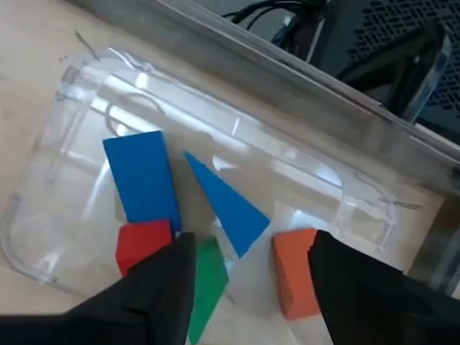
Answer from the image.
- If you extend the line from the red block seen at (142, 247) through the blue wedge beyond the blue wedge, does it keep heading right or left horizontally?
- Right
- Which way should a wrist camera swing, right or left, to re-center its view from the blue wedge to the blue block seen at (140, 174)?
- Left
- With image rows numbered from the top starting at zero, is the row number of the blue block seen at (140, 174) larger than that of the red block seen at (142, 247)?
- No
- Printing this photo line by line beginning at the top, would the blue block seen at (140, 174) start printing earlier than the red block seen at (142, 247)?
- Yes
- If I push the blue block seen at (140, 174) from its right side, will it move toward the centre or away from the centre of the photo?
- Away from the centre
